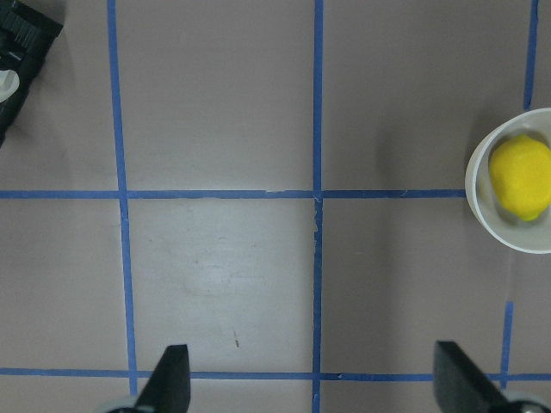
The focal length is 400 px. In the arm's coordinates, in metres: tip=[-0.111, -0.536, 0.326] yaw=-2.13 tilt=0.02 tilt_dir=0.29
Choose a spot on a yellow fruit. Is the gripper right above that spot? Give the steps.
Yellow fruit: pixel (521, 161)
Going straight down, the gripper lands at: (294, 228)
Error right in the picture ≈ 0.240 m
Error up in the picture ≈ 0.075 m
Picture right, in the arm's axes = (cos(yaw), sin(yaw)) = (cos(-2.13), sin(-2.13)) = (-0.531, -0.848)
Picture up, in the arm's axes = (-sin(yaw), cos(yaw)) = (0.848, -0.531)
Move = error right × picture right + error up × picture up = 0.240 × (-0.531, -0.848) + 0.075 × (0.848, -0.531) = (-0.064, -0.243) m
Target = tip + move = (-0.111, -0.536) + (-0.064, -0.243) = (-0.175, -0.779) m
Length of the move = √((-0.064)² + (-0.243)²) = 0.251 m
Lined up (within 0.02 m)? 0.251 ≥ 0.02, so no
